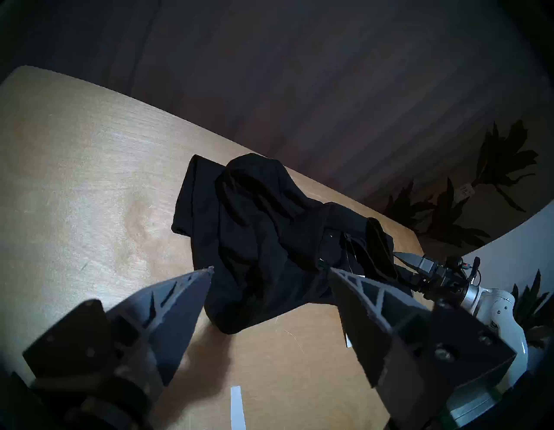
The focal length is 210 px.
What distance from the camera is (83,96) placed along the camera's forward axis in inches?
8.50

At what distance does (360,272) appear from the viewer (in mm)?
384

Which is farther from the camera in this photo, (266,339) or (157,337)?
(266,339)

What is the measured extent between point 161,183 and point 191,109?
751 millimetres

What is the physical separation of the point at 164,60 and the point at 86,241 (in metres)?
0.777

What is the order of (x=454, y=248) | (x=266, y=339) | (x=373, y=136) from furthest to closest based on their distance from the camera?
(x=454, y=248)
(x=373, y=136)
(x=266, y=339)

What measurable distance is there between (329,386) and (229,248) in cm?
21.1

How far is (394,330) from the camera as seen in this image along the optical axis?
2.58 inches

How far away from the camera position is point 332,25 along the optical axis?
631mm

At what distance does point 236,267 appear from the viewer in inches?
8.77

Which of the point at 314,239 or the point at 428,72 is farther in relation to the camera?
the point at 428,72

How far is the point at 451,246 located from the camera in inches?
45.11

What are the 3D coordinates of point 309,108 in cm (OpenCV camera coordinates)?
(15.9, -46.4, 90.5)

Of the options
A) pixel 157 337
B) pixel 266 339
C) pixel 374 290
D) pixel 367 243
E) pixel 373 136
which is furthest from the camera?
pixel 373 136

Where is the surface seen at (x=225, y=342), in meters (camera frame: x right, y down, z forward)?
(-0.047, 0.124, 0.192)

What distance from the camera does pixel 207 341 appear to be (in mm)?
183

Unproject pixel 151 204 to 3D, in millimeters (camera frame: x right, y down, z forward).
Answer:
(-130, -10, 215)

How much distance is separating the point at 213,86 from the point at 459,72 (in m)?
1.092

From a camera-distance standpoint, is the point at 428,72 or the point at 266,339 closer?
the point at 266,339

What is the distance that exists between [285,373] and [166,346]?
19.2 centimetres

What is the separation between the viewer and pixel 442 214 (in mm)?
1182

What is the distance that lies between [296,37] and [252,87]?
246mm

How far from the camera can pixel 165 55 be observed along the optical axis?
634 millimetres
